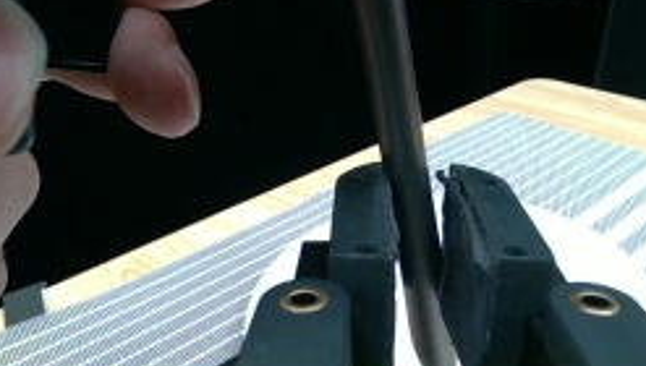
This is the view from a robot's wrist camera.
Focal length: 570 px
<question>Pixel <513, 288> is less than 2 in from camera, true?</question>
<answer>no</answer>
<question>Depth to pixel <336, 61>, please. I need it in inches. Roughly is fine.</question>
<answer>Somewhere near 56 in.</answer>
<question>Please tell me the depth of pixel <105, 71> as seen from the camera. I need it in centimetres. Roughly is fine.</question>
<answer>Pixel <105, 71> sits about 9 cm away.</answer>
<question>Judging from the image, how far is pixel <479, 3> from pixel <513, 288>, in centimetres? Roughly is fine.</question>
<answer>Around 141 cm.</answer>
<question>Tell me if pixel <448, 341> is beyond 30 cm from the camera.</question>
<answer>no</answer>
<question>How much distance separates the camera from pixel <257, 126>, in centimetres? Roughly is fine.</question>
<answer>It's 135 cm away.</answer>
